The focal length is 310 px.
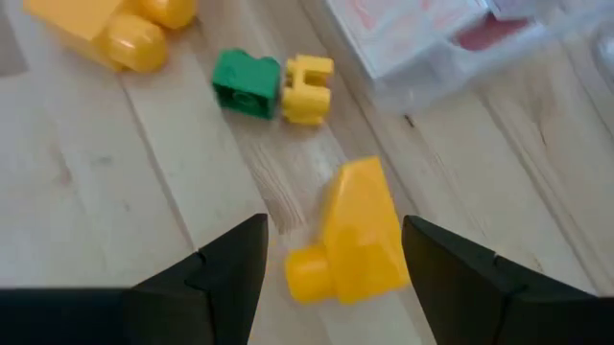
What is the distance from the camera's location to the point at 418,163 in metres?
0.190

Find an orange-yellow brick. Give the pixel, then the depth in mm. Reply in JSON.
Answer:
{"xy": [356, 238], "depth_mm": 146}

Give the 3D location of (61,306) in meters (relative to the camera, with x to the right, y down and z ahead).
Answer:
(-0.028, 0.015, 0.036)

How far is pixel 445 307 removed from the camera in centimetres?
7.9

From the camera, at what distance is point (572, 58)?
0.718ft

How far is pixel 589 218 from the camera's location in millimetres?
196

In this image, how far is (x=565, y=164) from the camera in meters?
0.202

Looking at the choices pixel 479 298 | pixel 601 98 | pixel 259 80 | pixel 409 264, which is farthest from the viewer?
pixel 601 98

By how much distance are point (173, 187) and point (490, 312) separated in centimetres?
15.6

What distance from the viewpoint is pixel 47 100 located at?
6.78 inches

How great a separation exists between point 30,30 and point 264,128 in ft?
0.478

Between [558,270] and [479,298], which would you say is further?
[558,270]

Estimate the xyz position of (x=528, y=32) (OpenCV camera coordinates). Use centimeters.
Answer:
(13.1, -8.3, 18.3)

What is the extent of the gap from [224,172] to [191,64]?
0.069 meters

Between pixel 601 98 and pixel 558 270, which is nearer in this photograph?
pixel 558 270

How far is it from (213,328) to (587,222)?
23.7 centimetres

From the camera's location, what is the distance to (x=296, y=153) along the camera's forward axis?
0.183 m

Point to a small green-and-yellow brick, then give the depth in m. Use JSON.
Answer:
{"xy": [271, 84], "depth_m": 0.156}

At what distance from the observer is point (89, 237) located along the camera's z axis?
16.1 centimetres
